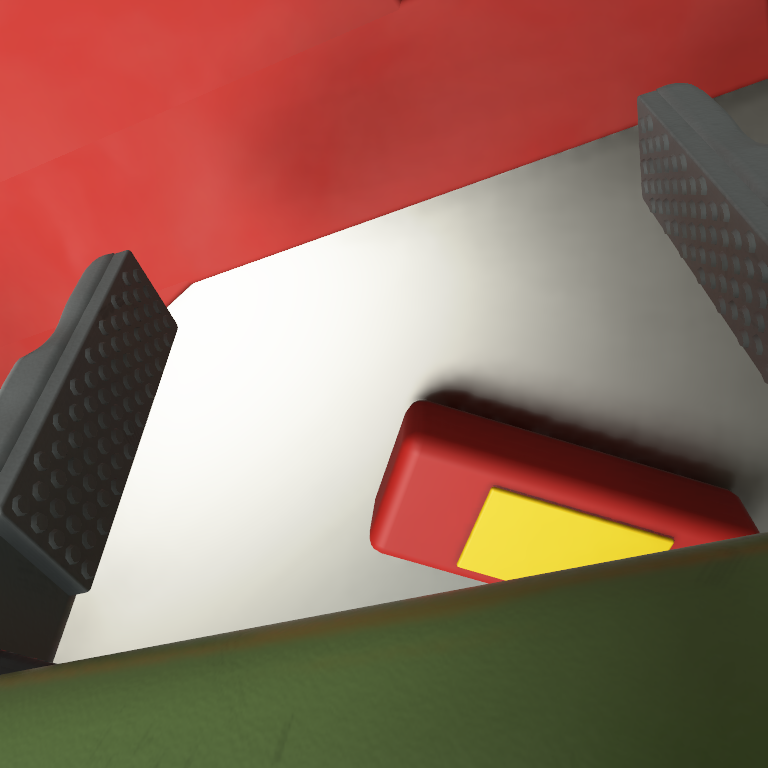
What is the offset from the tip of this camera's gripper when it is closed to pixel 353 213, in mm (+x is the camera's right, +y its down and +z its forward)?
(-8, -16, 56)

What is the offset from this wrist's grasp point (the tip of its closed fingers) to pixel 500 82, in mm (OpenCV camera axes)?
(31, -46, 37)

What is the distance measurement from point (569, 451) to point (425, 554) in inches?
2.30

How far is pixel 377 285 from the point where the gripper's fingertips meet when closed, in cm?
7.3

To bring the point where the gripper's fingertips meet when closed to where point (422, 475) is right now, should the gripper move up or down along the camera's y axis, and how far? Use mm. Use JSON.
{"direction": "down", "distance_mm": 62}

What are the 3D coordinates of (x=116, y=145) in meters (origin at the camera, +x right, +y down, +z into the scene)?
(-0.077, -0.069, 0.196)

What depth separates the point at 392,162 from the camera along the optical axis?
0.191 meters

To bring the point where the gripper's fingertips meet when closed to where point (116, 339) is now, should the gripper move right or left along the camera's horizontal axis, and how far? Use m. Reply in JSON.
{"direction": "left", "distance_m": 0.051}

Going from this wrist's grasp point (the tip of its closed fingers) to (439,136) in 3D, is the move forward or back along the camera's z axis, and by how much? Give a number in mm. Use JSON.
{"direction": "forward", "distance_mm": 44}

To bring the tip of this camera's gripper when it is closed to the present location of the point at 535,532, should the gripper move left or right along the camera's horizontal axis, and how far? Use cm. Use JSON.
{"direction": "right", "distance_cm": 4.8}

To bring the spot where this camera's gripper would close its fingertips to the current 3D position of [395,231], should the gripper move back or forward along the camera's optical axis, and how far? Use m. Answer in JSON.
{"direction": "forward", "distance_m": 0.064}

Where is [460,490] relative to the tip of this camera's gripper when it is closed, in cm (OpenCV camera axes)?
(2.4, 6.6, 7.0)

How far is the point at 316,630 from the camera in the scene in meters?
0.051

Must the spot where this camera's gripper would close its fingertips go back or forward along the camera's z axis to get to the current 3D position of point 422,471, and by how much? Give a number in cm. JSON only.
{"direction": "forward", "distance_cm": 6.8}

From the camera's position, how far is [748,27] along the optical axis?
0.168 meters

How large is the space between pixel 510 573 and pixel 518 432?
0.046m

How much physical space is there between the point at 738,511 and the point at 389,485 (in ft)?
0.374

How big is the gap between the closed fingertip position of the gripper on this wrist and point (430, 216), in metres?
0.065

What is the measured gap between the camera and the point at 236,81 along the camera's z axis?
18.5 cm

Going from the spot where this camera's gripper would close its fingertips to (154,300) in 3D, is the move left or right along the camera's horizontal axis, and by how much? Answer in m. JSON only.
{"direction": "left", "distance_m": 0.050}
